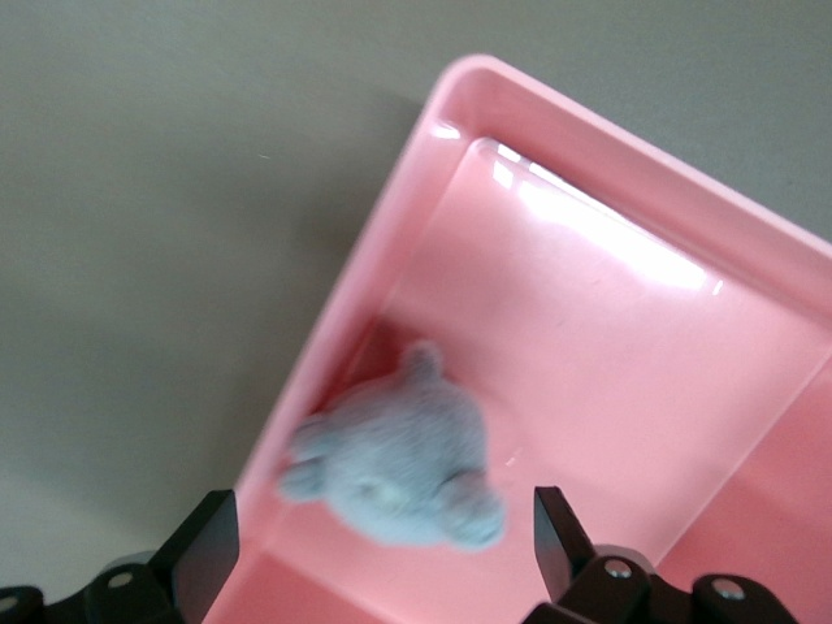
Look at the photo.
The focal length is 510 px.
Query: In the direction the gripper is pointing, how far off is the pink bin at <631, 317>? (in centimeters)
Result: 10.7 cm
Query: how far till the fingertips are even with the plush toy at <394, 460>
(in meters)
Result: 0.065 m
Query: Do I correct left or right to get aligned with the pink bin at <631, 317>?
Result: right
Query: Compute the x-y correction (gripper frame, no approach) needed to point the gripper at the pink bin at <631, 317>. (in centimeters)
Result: right by 12.4 cm; up by 4.6 cm
